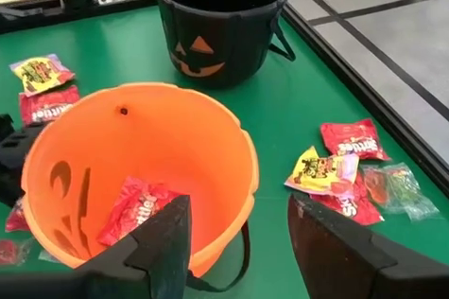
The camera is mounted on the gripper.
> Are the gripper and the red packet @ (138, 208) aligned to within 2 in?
No
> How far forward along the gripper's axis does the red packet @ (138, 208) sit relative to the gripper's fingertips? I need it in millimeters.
~206 mm
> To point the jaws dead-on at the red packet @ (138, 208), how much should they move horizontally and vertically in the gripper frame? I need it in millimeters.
Left: 89 mm, down: 115 mm
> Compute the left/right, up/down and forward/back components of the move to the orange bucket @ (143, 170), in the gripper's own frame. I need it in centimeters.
Left: 8.5 cm, down: 7.9 cm, forward: 22.9 cm
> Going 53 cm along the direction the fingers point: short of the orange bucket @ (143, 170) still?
No
